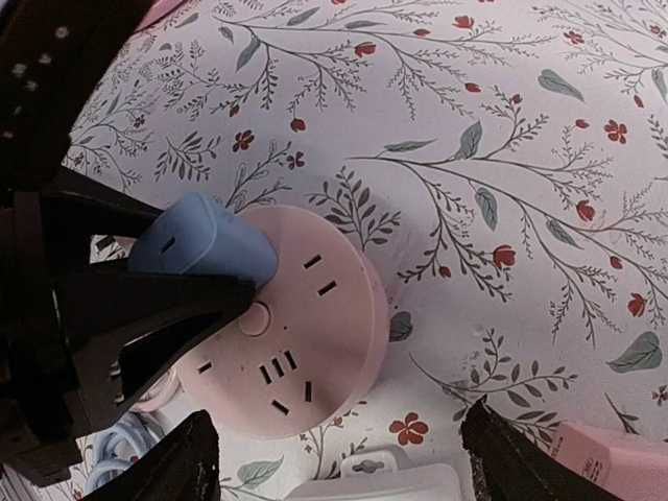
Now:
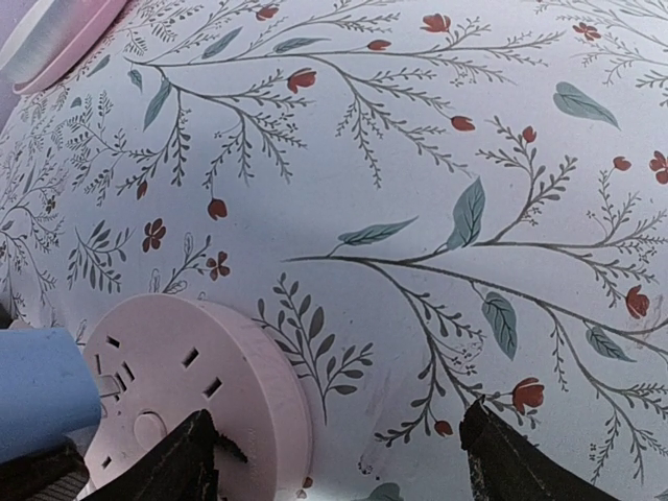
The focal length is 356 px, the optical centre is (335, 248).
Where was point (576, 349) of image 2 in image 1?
[539, 231]
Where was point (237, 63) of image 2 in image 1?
[316, 32]
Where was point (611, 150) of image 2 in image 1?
[575, 115]
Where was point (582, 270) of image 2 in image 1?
[545, 183]
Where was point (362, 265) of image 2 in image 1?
[398, 164]
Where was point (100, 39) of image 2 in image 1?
[187, 0]
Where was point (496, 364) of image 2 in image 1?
[482, 232]
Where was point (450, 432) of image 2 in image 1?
[449, 275]
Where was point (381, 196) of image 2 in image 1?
[414, 125]
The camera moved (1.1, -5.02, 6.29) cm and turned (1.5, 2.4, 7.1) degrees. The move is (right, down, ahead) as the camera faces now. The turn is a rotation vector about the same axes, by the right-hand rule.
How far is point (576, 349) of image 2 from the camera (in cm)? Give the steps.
Same point in image 1: (539, 231)
Lens distortion: too large to triangulate
Depth by eye ≈ 9.8 cm
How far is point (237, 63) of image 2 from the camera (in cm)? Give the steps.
Same point in image 1: (316, 32)
Lens distortion: too large to triangulate
Depth by eye ≈ 17.8 cm
